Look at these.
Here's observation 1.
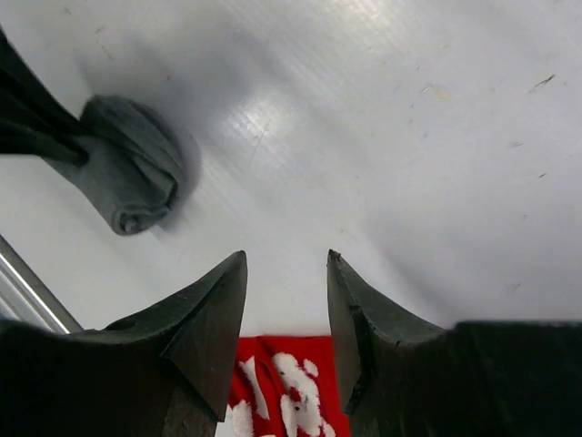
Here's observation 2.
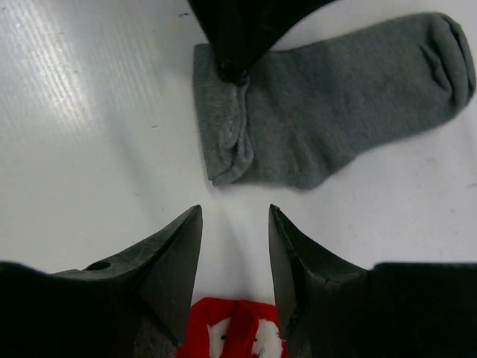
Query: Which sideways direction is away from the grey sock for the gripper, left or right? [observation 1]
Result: right
